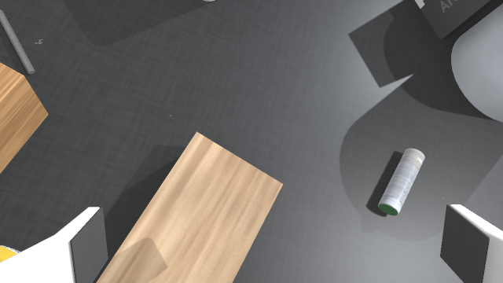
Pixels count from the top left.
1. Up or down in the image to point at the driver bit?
Up
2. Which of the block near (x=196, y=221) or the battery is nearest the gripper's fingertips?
The block
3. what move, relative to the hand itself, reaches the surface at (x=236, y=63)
Left by 1.6 centimeters, up by 4.0 centimeters, forward by 18.1 centimeters
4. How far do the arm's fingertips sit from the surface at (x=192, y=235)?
10.0 centimeters
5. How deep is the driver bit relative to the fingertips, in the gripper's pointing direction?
14.7 centimeters
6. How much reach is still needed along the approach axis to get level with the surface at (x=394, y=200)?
13.7 centimeters
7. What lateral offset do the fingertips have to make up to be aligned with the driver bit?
Left by 15.3 centimeters
